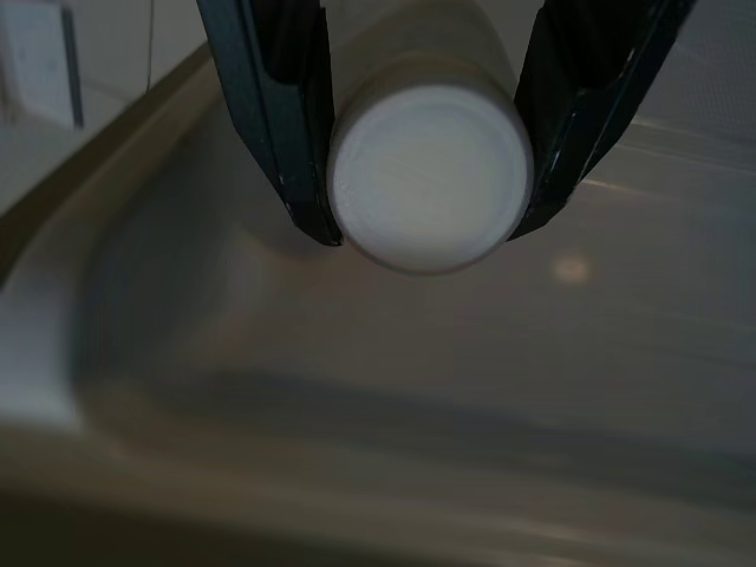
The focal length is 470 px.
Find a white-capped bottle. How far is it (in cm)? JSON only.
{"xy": [428, 177], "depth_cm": 7.8}
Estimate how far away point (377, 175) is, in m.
0.078
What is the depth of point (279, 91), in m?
0.067
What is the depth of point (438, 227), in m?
0.082
